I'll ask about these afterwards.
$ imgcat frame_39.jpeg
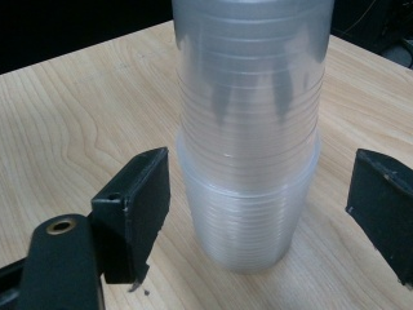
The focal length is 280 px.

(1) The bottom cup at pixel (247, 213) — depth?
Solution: ~0.128 meters
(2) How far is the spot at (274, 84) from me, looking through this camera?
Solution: ~0.088 meters
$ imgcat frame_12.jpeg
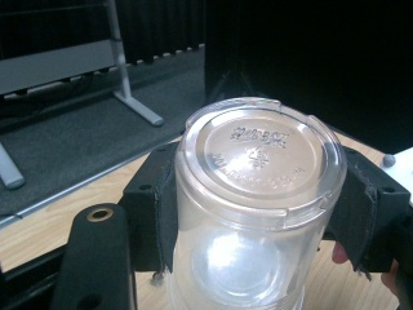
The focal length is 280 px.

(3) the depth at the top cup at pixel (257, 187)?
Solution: ~0.078 meters
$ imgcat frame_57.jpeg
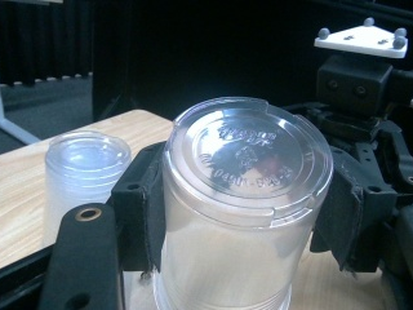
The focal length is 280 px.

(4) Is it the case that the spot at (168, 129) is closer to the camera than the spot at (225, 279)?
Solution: no
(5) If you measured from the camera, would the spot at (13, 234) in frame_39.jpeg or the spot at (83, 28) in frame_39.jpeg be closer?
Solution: the spot at (13, 234) in frame_39.jpeg
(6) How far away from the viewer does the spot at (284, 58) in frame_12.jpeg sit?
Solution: ~1.207 meters
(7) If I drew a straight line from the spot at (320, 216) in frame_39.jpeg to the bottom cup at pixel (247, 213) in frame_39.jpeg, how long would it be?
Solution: ~0.107 meters
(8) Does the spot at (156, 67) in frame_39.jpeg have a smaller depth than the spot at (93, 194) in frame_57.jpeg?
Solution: no
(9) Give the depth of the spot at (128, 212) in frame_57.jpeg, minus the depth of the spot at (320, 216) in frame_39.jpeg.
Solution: -0.130 meters
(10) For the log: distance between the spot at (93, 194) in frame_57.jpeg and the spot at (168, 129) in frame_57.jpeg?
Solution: ~0.497 meters
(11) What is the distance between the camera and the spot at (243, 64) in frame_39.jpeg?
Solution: ~0.083 meters
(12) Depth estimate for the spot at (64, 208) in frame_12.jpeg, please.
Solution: ~0.399 meters
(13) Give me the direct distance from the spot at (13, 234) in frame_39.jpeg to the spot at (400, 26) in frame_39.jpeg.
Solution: ~1.809 meters
